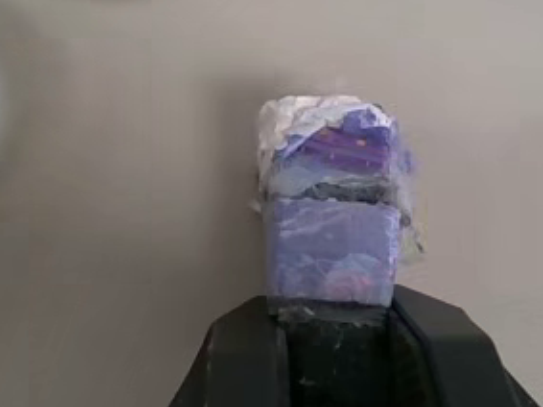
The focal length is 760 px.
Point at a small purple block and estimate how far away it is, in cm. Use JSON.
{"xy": [332, 252], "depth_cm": 8.9}
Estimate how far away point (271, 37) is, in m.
0.117
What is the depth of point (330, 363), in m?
0.086
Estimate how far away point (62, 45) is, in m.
0.110
